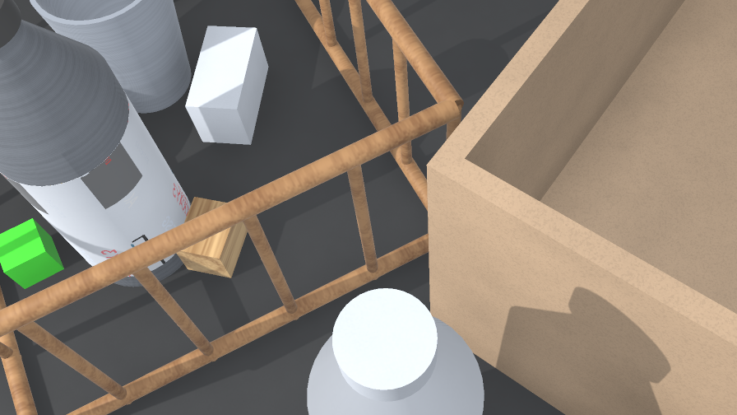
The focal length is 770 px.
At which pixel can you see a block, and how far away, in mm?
[29,254], 438 mm

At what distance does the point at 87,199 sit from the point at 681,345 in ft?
0.86

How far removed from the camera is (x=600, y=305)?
275 millimetres

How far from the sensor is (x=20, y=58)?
0.31m

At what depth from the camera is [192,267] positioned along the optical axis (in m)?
0.45

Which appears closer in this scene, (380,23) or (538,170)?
(538,170)

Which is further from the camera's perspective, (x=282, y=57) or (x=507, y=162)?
(x=282, y=57)

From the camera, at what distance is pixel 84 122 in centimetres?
33.0

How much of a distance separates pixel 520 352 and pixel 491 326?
0.062 ft

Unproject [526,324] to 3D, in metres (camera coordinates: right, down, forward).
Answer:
(0.068, 0.051, 0.335)

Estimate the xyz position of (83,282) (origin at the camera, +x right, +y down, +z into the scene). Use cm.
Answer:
(-11.3, 3.0, 30.6)

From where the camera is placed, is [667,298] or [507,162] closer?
[667,298]

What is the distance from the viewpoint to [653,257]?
43.1cm

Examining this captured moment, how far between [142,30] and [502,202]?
0.865 ft

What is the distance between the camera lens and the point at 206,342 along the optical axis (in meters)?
0.41

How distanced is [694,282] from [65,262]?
0.36m

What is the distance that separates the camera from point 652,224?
44.0 cm

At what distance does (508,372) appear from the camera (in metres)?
0.40
